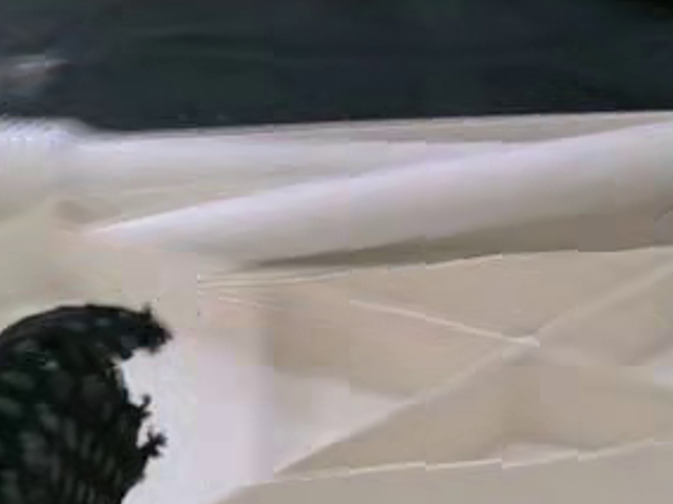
| depth reading for the spot at (374,331) (inches) | 11.2 |
| the spot at (598,348) or the spot at (514,498) nearer camera | spot at (514,498) |
| camera-to-spot at (291,350) distance (inches) | 11.5 |
| range the spot at (319,383) to the spot at (374,331) (inches) | 0.9 |
| measured depth of the spot at (319,424) (inches) | 10.5 |
| the spot at (643,267) camera depth (inches) | 11.9 |
| the spot at (319,383) depth from viewpoint (inches) | 11.2 |
